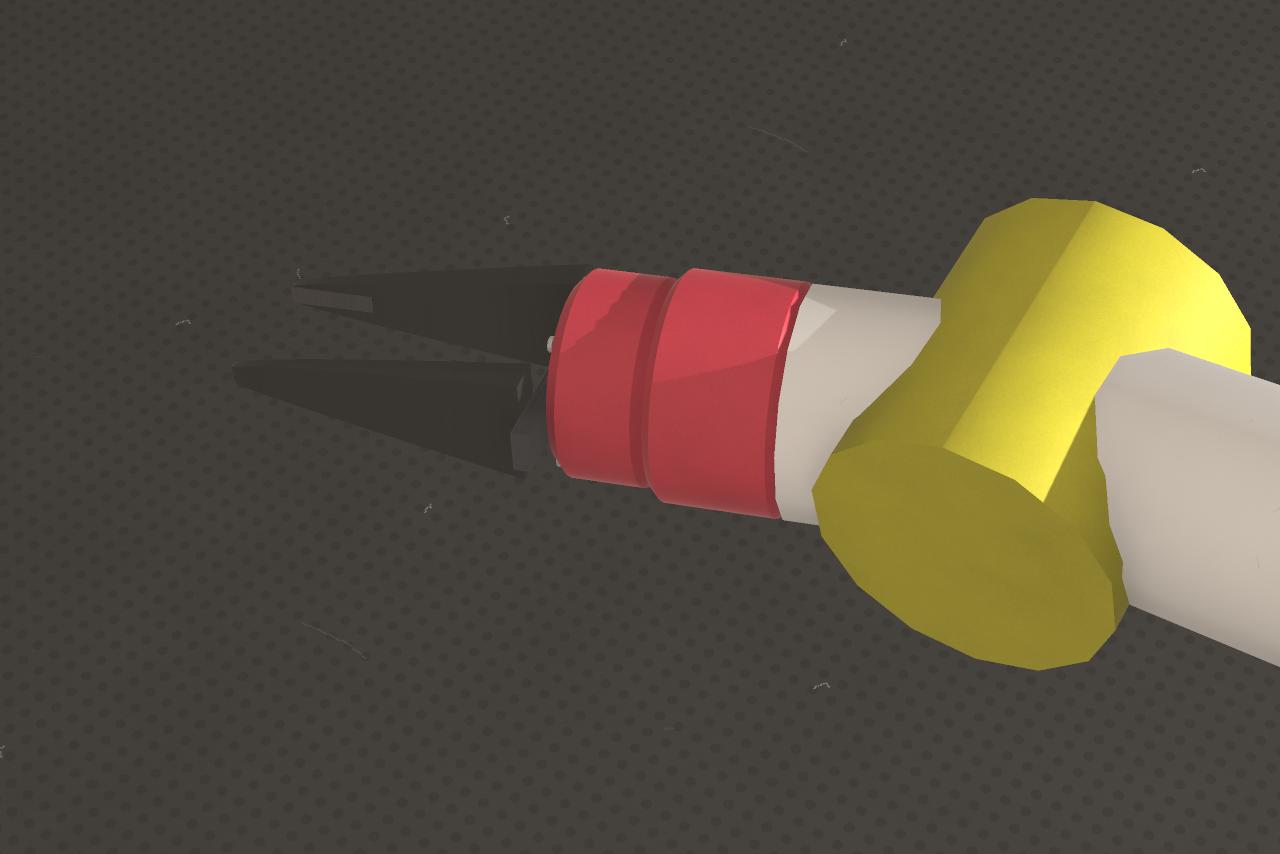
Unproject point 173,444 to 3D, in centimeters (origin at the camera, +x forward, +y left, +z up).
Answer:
(103.9, 20.7, -0.8)

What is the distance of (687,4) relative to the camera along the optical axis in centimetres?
120.3

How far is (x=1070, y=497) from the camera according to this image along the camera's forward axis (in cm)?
62.9

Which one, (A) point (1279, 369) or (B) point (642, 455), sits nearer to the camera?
(B) point (642, 455)

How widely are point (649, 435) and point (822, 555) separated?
1.073ft

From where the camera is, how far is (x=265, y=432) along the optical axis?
1.043 m

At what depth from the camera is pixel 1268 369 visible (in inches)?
41.64

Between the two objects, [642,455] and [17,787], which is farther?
[17,787]

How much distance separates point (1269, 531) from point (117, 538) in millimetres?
560

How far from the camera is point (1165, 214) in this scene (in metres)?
1.114

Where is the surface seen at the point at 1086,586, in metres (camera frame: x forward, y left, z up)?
(0.642, -0.122, -0.044)

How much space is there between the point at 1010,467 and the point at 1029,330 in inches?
1.88

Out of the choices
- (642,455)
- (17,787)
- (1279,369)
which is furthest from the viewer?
(1279,369)

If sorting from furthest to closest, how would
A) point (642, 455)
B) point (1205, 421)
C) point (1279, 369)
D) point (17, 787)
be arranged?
point (1279, 369)
point (17, 787)
point (642, 455)
point (1205, 421)

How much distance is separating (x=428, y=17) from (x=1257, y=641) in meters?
0.692

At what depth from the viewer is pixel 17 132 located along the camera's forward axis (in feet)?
3.787

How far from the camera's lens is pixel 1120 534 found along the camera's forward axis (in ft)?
2.082

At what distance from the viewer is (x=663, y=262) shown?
1099 mm

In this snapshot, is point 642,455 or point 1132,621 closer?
point 642,455

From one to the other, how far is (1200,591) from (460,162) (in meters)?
0.592

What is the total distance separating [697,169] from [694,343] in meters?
0.464

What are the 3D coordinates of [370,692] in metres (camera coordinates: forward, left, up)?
(0.963, 0.111, -0.109)

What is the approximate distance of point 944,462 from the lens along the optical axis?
0.635m
